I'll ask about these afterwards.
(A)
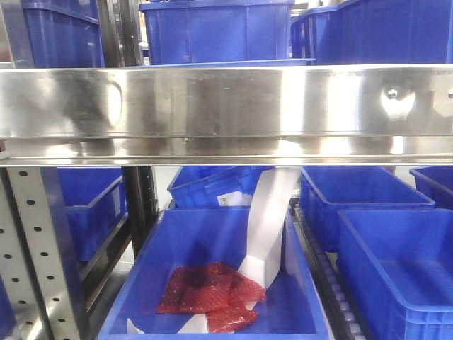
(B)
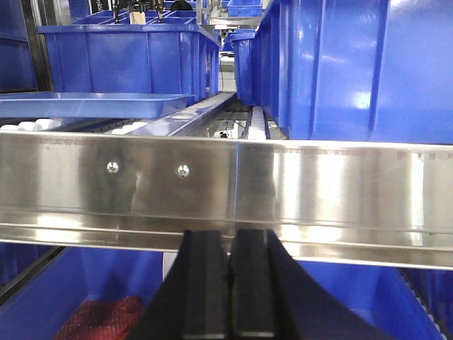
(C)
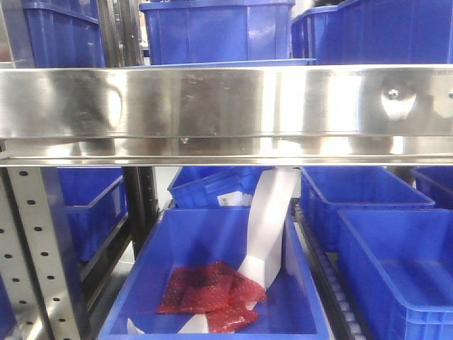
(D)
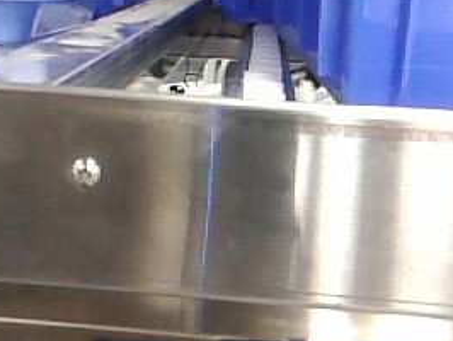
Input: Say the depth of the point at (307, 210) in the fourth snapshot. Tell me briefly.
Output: The point at (307, 210) in the fourth snapshot sits about 26.4 cm away.
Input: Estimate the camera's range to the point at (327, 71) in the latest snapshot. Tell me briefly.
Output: The depth is 37.9 cm.
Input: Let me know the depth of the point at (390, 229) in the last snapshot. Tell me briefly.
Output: About 26.6 cm from the camera.
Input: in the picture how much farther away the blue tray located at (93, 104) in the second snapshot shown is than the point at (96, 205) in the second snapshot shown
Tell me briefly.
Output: That's about 21.7 cm.
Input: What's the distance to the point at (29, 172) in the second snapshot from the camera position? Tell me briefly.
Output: Roughly 28.5 cm.
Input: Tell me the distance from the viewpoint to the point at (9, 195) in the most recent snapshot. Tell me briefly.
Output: The camera is 26.6 cm from the point at (9, 195) in the most recent snapshot.
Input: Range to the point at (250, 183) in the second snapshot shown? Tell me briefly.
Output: About 26.9 cm.
